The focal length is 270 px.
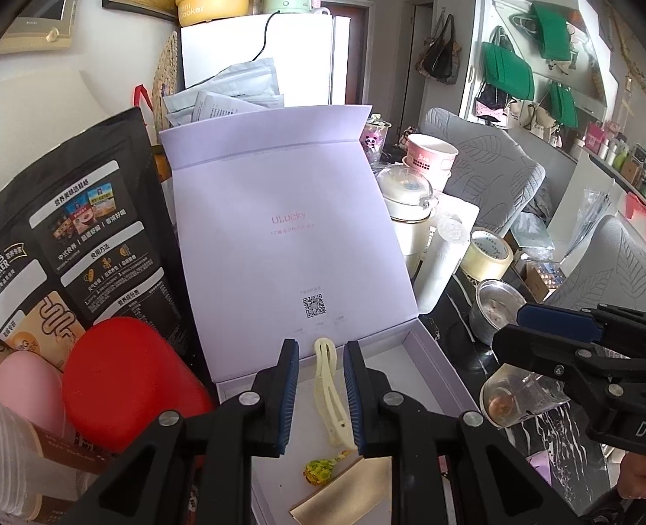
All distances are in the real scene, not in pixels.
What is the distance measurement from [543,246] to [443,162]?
4.824 feet

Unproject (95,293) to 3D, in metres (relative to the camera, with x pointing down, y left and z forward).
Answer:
(0.022, 0.185, 0.156)

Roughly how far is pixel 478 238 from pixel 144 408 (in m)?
0.516

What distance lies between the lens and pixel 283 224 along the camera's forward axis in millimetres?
257

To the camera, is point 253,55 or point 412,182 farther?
point 253,55

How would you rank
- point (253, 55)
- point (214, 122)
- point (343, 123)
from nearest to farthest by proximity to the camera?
1. point (214, 122)
2. point (343, 123)
3. point (253, 55)

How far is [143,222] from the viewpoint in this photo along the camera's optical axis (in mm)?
178

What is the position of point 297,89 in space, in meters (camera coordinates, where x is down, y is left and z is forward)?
(-0.542, 0.077, 0.701)

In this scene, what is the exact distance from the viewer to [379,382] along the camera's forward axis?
0.291ft

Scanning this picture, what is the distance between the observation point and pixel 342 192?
11.07 inches

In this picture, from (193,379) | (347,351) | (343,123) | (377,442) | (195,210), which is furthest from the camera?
(343,123)

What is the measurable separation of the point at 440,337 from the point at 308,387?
7.44 inches

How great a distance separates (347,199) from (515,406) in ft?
0.946

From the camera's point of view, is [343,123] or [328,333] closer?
[328,333]

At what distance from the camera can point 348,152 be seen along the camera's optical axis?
0.974 feet

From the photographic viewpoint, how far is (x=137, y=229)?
17.4 cm

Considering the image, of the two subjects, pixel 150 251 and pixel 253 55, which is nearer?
pixel 150 251

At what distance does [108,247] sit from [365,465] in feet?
0.916

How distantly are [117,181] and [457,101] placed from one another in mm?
2035

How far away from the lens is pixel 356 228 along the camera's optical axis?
27.5 centimetres

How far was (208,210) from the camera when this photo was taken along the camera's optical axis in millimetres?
243

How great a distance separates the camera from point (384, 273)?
0.273 meters

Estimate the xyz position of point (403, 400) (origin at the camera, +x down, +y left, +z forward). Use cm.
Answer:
(4.4, -2.6, 7.4)
